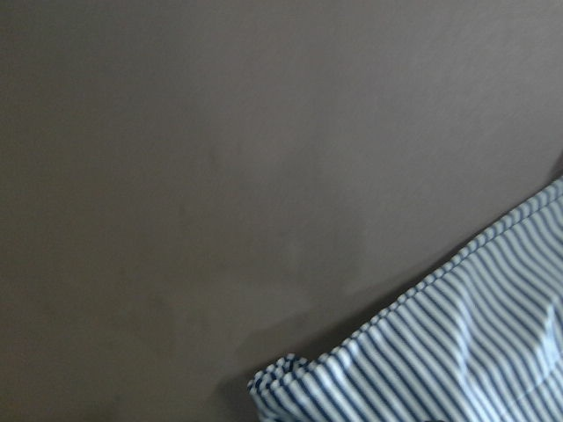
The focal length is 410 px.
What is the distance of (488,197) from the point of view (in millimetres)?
204

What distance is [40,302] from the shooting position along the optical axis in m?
0.173

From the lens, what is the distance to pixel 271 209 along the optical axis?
0.614ft

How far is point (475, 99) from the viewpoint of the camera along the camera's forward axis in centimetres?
20.2

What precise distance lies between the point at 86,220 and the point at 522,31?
0.751 feet

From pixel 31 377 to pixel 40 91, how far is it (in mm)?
121

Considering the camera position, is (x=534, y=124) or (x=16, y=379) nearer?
(x=16, y=379)

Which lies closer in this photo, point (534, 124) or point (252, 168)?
point (252, 168)

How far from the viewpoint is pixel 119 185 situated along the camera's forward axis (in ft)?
0.582

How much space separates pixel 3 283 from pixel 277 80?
0.147 m

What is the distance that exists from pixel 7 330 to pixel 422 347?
17.8cm

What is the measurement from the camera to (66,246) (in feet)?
0.573

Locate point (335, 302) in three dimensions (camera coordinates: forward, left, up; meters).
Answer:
(0.192, -0.025, -0.042)

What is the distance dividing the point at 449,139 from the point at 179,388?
0.564ft

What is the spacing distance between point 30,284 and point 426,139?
0.623 feet

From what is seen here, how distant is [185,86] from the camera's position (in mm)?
181

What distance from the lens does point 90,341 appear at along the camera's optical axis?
0.176 meters

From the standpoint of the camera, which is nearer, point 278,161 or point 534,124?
point 278,161

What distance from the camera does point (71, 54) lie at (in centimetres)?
17.4

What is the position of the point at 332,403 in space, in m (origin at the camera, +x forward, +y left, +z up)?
(0.174, -0.021, -0.081)

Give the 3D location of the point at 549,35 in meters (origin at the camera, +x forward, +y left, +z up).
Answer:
(0.208, -0.137, 0.091)
